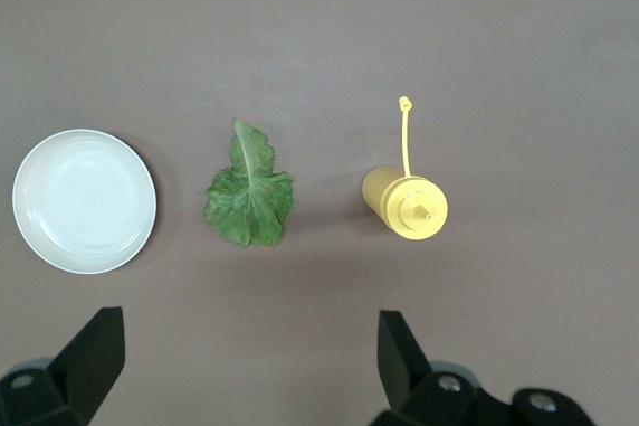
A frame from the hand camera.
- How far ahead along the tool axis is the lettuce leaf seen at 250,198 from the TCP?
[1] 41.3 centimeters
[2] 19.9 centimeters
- 1
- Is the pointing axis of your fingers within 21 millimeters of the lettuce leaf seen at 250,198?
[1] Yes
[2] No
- 2
